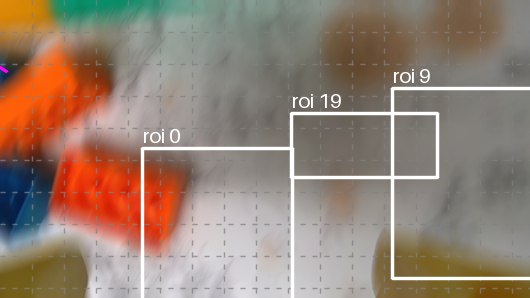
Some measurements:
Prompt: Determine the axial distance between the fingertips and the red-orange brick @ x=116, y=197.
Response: 0.078 meters.

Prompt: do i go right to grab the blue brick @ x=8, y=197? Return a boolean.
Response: False

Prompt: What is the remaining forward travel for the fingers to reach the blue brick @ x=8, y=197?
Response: 0.084 meters.

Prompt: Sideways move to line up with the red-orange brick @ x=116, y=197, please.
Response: Left by 0.054 meters.

